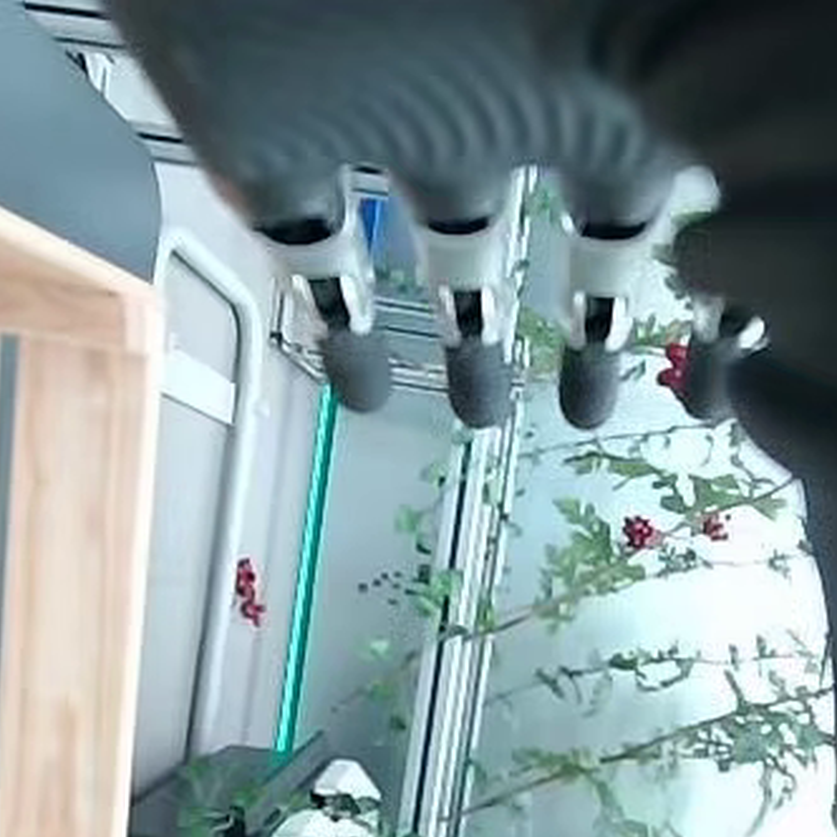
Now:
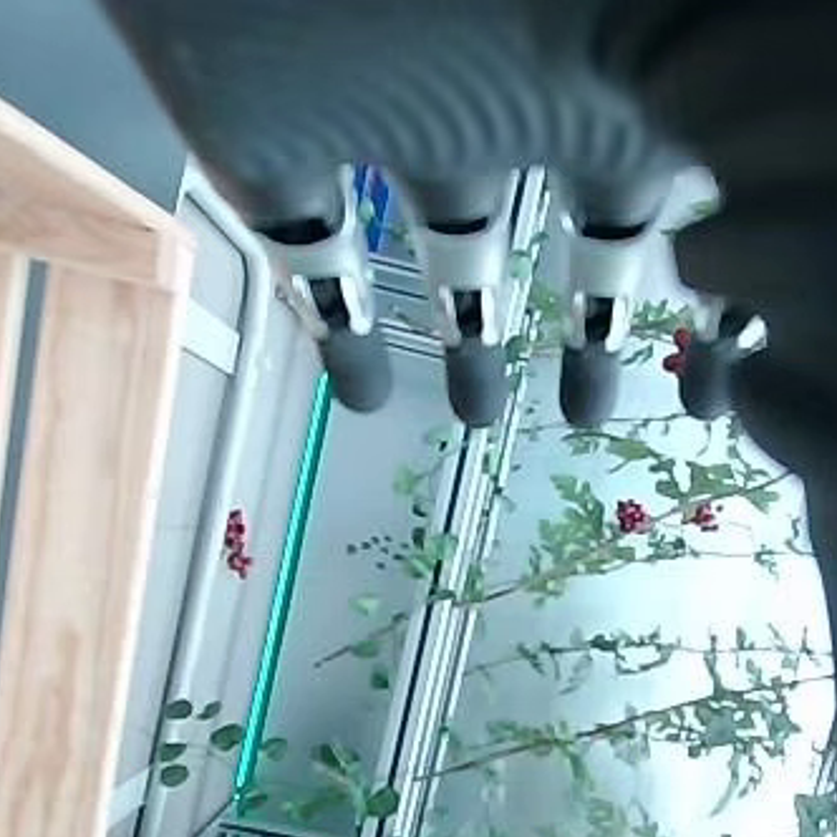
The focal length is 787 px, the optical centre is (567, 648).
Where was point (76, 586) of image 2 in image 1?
[71, 662]
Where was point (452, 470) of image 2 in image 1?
[452, 504]
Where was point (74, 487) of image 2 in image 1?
[62, 561]
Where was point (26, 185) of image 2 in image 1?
out of view
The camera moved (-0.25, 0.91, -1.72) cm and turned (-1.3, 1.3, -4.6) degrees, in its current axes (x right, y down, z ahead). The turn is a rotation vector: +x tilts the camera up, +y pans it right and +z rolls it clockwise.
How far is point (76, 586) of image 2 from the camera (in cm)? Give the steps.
Match in image 1: (71, 662)
Lens distortion: small
Corrected for the turn = (71, 662) rotated by (1.3, -1.3, 4.6) degrees = (47, 603)
Shift in x = 47 - 76 = -29 px
Pixels from centre = 47 - 567 = -520 px
Depth = (focal length * move right - pixels from centre * move ahead) / shift = (787 * (-0.25) - (-520) * (-1.72)) / (-29) = (-196.75 - 894.4) / (-29) = -1091.15 / (-29) = 37.6 cm
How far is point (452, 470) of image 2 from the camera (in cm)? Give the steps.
Match in image 1: (452, 504)
Lens distortion: small
Corrected for the turn = (452, 504) rotated by (1.3, -1.3, 4.6) degrees = (446, 475)
Shift in x = 446 - 452 = -6 px, too small to triangulate
Depth ≈ 84.2 cm
